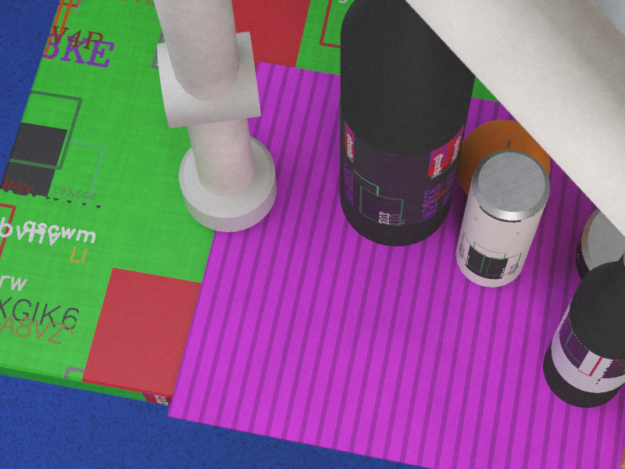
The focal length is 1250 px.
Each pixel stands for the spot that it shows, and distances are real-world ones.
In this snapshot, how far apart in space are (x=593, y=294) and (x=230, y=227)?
306 mm

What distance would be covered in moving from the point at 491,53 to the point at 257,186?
0.569 meters

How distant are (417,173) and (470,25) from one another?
0.464 m

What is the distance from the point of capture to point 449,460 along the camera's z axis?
0.904 meters

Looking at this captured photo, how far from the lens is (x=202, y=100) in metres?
0.811

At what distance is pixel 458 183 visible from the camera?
3.256ft

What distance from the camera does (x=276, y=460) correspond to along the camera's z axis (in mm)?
1803

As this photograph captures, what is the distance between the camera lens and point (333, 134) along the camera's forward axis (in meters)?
1.012

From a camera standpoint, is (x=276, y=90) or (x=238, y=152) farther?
(x=276, y=90)

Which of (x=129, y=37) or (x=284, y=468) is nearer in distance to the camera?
(x=129, y=37)

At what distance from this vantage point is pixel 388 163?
844 millimetres

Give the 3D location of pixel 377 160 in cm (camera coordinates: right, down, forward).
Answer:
(4.4, -5.0, 84.5)

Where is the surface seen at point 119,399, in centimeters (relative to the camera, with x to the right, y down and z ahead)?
(-28.6, 24.4, 184.3)

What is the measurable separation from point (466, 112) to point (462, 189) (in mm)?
170

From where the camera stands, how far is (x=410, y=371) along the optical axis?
3.056 ft

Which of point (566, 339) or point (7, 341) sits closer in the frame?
point (566, 339)

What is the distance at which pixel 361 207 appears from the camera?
0.930 meters
